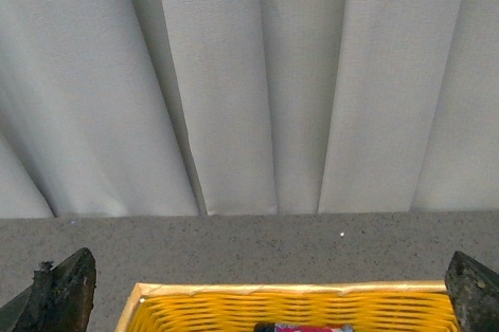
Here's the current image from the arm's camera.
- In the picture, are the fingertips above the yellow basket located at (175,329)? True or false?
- true
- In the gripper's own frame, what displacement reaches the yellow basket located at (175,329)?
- left 5.5 centimeters, then down 22.1 centimeters, then forward 17.5 centimeters
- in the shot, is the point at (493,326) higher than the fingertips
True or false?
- false
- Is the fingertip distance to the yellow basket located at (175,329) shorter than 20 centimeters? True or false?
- false
